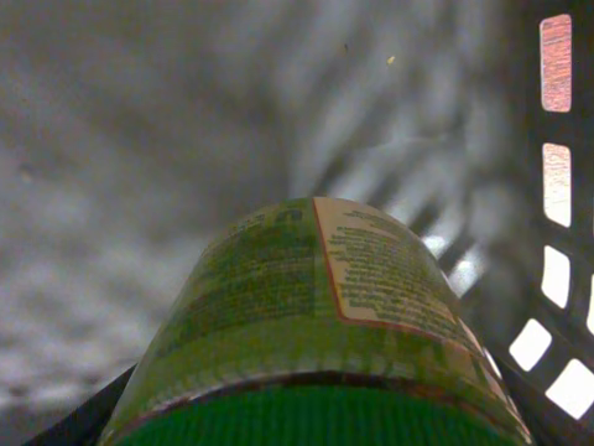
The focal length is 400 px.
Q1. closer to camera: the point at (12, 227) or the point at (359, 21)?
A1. The nearer one is the point at (359, 21).

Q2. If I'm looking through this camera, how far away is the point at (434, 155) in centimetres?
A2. Approximately 14.5 centimetres.

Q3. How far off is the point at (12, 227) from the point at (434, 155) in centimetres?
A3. Straight line: 16.6 centimetres.

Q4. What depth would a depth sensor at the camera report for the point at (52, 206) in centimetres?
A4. It's 16.1 centimetres away.

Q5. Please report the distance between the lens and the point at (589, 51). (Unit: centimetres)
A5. Around 9.5 centimetres.

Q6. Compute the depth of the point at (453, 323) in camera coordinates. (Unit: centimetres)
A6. 7.0 centimetres from the camera.

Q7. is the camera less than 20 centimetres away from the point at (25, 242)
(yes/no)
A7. yes

